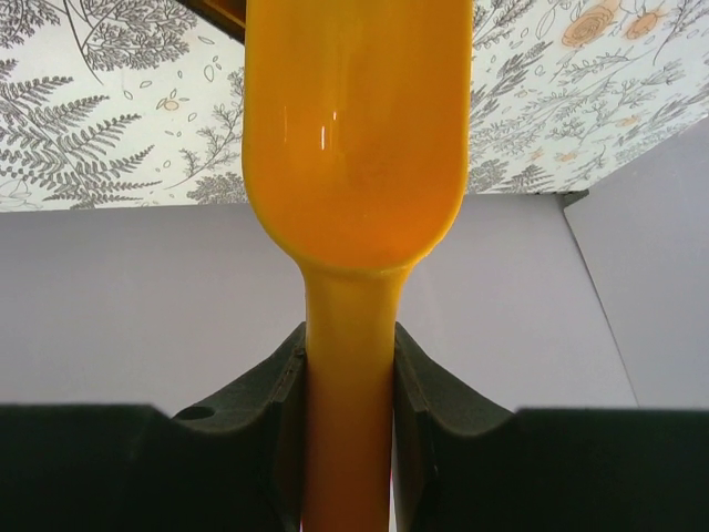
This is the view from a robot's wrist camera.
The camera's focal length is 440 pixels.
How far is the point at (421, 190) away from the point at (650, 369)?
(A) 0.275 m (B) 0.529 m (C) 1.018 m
B
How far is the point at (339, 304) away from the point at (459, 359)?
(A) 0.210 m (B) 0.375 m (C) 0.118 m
B
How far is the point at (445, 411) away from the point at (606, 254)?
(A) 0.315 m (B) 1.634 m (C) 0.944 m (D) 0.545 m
D
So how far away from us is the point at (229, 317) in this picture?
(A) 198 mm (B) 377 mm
B
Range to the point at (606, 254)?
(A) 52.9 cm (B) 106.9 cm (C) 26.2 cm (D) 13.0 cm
A
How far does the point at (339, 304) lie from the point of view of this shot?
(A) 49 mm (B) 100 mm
B
